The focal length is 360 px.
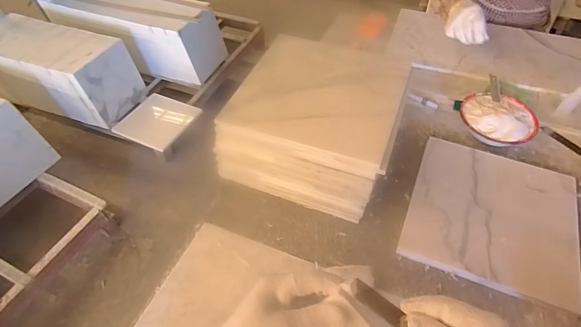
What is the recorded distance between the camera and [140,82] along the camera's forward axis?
183.7 cm

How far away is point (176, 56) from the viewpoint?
1.834 m

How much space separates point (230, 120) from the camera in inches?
25.89

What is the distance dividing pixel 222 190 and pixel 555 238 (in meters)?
0.639

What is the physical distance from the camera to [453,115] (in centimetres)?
86.8

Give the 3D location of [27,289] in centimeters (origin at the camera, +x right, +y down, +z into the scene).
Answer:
(-88.4, 42.5, 127.0)

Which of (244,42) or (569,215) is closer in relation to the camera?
(569,215)

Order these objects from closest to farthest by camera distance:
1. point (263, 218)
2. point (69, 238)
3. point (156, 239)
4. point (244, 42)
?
point (263, 218), point (69, 238), point (156, 239), point (244, 42)

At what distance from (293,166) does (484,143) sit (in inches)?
17.79

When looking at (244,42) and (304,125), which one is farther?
(244,42)

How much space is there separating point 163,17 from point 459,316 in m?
1.874

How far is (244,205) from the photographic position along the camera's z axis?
72.7 cm

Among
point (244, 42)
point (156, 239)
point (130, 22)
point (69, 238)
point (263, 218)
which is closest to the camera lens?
point (263, 218)

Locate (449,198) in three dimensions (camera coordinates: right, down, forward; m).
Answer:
(0.313, 0.069, 0.699)

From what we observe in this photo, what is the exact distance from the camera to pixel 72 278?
4.606ft

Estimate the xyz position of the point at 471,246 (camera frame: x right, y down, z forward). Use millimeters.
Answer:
(323, 149, 629)

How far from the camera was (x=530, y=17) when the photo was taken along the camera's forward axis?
1.129 metres

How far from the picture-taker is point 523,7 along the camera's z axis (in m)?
1.100

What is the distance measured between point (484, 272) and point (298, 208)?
0.349 metres

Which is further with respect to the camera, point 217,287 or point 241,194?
point 241,194

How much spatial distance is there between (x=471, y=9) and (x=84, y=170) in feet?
5.538

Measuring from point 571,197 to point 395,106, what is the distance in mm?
407

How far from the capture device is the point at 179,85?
6.672 ft
